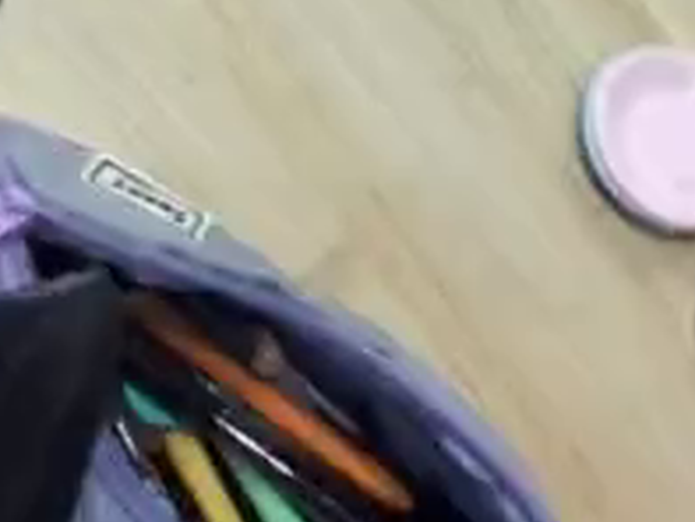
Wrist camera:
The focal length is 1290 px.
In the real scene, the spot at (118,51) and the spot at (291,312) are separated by 151 millimeters, point to point.
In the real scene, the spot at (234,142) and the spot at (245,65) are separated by 32 millimeters, point to point.
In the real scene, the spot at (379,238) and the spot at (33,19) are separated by 143 millimeters, point to point.
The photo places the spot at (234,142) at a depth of 460 millimeters.
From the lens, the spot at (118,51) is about 456 millimeters away.
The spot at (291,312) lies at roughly 352 millimeters from the camera.
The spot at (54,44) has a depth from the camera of 449 millimeters.
